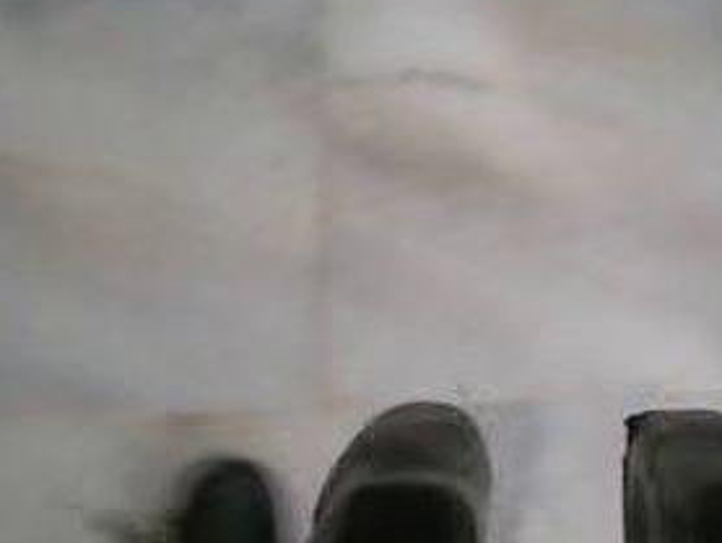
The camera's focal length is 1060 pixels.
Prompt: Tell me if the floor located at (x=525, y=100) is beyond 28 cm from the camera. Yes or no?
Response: yes

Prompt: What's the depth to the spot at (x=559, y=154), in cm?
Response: Looks like 67.1 cm.

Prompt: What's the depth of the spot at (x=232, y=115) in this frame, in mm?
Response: Somewhere near 679 mm.

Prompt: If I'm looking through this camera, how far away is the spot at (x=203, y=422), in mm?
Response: The spot at (x=203, y=422) sits about 662 mm away.

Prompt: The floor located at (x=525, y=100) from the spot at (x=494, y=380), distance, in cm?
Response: About 18.0 cm apart.

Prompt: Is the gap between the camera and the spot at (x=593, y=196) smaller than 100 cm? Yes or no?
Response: yes

